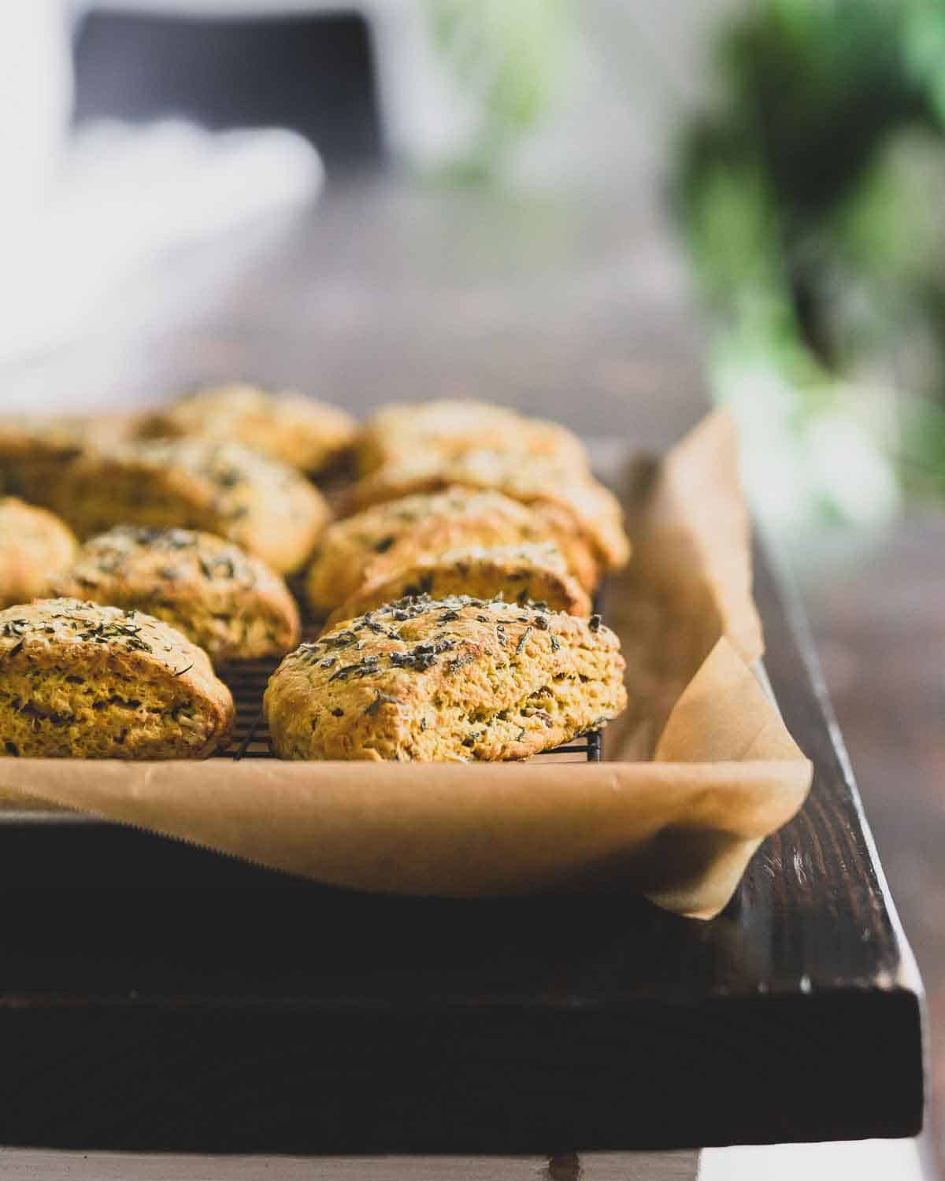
Depth to the baked scone at (444, 684), please. (Unit: millimeters)

477 mm

the surface at (517, 840) vs the surface at (618, 602), which is further away

the surface at (618, 602)

Estimate how far from the lens the surface at (555, 525) is. (Unit: millimeters)

600 mm

depth from camera for the surface at (105, 562)
(Unit: millimeters)

569 mm

